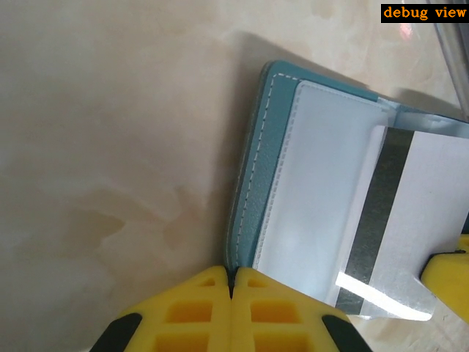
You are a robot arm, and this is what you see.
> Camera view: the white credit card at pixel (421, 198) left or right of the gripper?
right
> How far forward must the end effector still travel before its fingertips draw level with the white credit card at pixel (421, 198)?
1.5 inches
